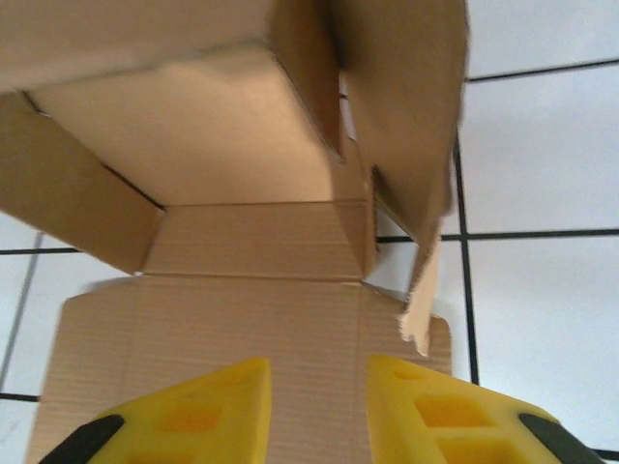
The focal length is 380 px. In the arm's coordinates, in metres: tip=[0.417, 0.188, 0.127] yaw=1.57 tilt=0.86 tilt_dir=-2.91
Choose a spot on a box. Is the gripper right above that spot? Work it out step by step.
Box: pixel (194, 159)
Where the gripper would land: (374, 379)
Gap right in the picture: about -0.080 m
Gap up in the picture: about 0.110 m
Picture right, in the arm's axes = (cos(yaw), sin(yaw)) = (cos(1.57), sin(1.57)) = (0.001, 1.000)
Picture up, in the arm's axes = (-sin(yaw), cos(yaw)) = (-1.000, 0.001)
Move = gap right * picture right + gap up * picture up = -0.080 * (0.001, 1.000) + 0.110 * (-1.000, 0.001) = (-0.110, -0.080) m
Target = tip + move = (0.417, 0.188) + (-0.110, -0.080) = (0.307, 0.108) m
Length of the move = sqrt((-0.110)^2 + (-0.080)^2) = 0.136 m
Lined up (within 0.02 m)? 0.136 >= 0.02, so no
